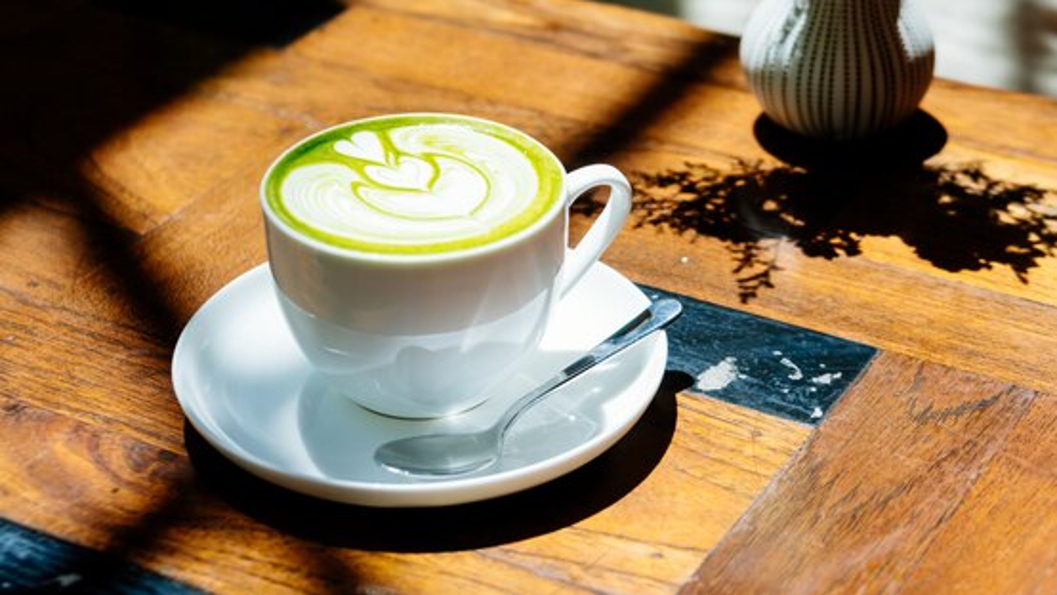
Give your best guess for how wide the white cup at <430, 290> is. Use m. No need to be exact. 0.11 metres
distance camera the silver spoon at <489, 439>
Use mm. 696 millimetres
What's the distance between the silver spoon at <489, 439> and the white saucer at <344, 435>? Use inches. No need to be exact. 2 inches
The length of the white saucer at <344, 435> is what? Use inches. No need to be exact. 6 inches
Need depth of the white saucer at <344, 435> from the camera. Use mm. 701 millimetres
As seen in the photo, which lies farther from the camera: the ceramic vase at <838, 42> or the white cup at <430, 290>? the ceramic vase
